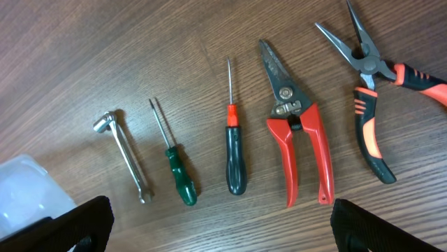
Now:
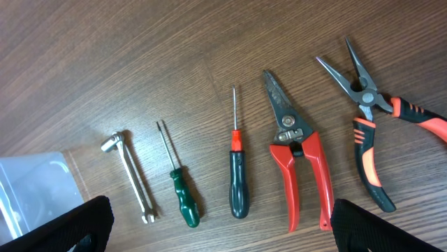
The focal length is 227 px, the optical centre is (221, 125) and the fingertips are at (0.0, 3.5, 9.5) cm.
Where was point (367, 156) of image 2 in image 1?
[368, 127]
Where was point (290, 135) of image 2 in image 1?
[288, 108]
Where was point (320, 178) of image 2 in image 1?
[319, 152]
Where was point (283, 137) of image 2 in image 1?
[281, 110]
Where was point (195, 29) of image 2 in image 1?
out of view
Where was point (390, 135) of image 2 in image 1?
[393, 105]
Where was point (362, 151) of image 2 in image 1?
[362, 122]
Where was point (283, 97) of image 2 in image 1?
[281, 68]
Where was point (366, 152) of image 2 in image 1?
[367, 123]
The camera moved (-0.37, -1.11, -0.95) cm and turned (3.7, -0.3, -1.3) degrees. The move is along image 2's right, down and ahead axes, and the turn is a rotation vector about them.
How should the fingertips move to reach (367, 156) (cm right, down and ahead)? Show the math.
In image 1: (368, 127)
Lens distortion: small
With the camera's turn undone = (368, 127) rotated by (-3.7, 0.3, 1.3) degrees = (370, 145)
Disparity in y = 145 - 156 = -11 px
Pixels from centre = 145 - 125 = 20 px
Depth = (focal length * move down - pixels from centre * move ahead) / disparity = (227 * (-1.11) - 20 * (-0.95)) / (-11) = (-251.97 - (-19)) / (-11) = -232.97 / (-11) = 21.2 cm
Right of the camera ≈ 13.8 cm
Down from the camera ≈ 3.0 cm
From the fingertips = (right, down, depth) - fingertips = (13.8, 3.0, 21.2) - (0.0, 3.5, 9.5) = (13.8, -0.5, 11.7) cm
Is that point where the fingertips would close? no
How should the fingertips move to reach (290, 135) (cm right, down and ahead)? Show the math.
In image 1: (288, 108)
Lens distortion: small
With the camera's turn undone = (288, 108) rotated by (-3.7, 0.3, 1.3) degrees = (289, 124)
Disparity in y = 124 - 135 = -11 px
Pixels from centre = 124 - 125 = -1 px
Depth = (focal length * move down - pixels from centre * move ahead) / disparity = (227 * (-1.11) - (-1) * (-0.95)) / (-11) = (-251.97 - 0.95) / (-11) = -252.92 / (-11) = 23.0 cm
Right of the camera = (x - centre x) * depth / focal length = (290 - 221) * 23.0 / 227 = 7.0 cm
Down from the camera = (y - centre y) * depth / focal length = (135 - 125) * 23.0 / 227 = 1.0 cm
From the fingertips = (right, down, depth) - fingertips = (7.0, 1.0, 23.0) - (0.0, 3.5, 9.5) = (7.0, -2.5, 13.5) cm
Is that point where the fingertips would close? no
